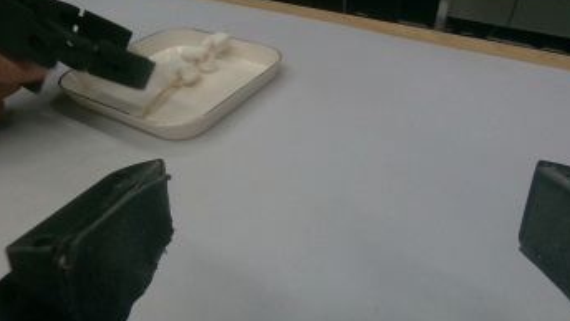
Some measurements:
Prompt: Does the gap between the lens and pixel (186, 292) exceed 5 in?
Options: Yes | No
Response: Yes

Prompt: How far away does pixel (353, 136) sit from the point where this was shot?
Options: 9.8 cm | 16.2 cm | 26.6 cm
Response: 26.6 cm

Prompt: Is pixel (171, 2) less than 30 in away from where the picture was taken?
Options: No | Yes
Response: Yes

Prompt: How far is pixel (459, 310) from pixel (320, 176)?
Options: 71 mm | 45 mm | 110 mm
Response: 110 mm

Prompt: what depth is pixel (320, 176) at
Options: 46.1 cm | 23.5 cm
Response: 23.5 cm

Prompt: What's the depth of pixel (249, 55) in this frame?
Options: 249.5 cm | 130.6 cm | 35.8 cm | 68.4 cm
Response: 35.8 cm

